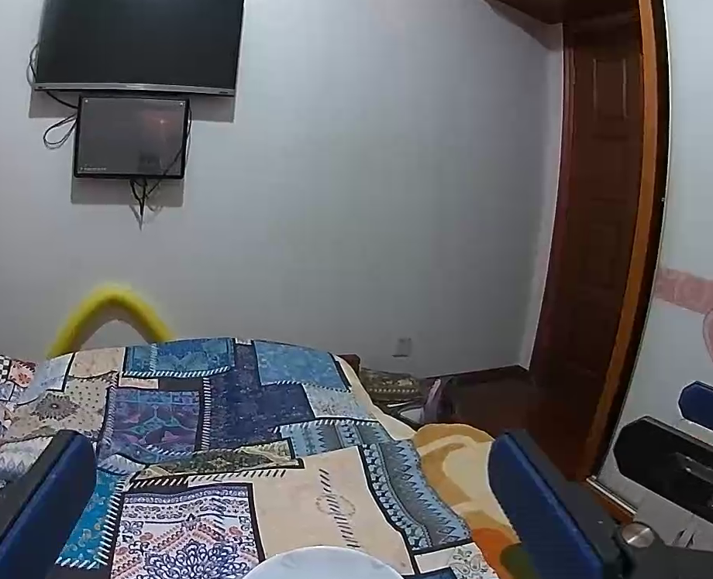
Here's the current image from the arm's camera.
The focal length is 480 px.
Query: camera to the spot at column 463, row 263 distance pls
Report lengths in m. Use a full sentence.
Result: The spot at column 463, row 263 appears at a camera distance of 2.299 m.
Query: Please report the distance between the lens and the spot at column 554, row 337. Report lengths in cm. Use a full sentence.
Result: From the lens, the spot at column 554, row 337 is about 240.9 cm away.
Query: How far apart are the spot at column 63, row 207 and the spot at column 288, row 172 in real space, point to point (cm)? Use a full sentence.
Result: As the crow flies, the spot at column 63, row 207 to the spot at column 288, row 172 is 86.4 cm.
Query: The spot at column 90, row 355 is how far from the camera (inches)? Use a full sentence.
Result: The distance between the lens and the spot at column 90, row 355 is 38.4 in.
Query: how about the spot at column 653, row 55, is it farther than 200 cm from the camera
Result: no
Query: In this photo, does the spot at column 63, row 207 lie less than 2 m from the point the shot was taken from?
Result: yes
